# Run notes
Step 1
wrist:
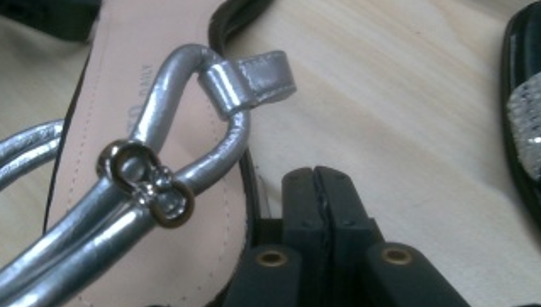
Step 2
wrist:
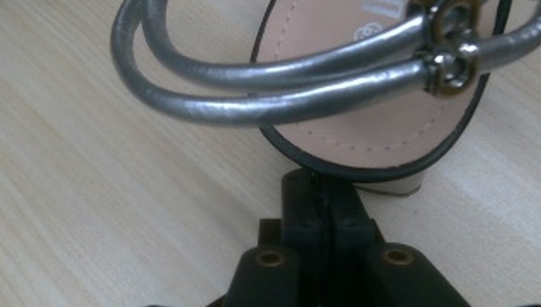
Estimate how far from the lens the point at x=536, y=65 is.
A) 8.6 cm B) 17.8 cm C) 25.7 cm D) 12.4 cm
D
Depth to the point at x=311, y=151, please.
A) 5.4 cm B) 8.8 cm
B
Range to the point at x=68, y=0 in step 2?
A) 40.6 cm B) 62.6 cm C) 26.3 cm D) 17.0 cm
D
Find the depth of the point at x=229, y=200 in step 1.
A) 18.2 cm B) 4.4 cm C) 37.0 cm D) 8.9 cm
D
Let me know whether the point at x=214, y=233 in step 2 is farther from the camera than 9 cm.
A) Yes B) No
A
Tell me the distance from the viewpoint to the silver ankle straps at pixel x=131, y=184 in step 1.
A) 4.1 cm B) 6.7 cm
B
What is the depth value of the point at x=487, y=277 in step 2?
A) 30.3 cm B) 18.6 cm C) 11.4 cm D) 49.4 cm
C
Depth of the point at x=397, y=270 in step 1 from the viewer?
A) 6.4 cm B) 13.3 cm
A
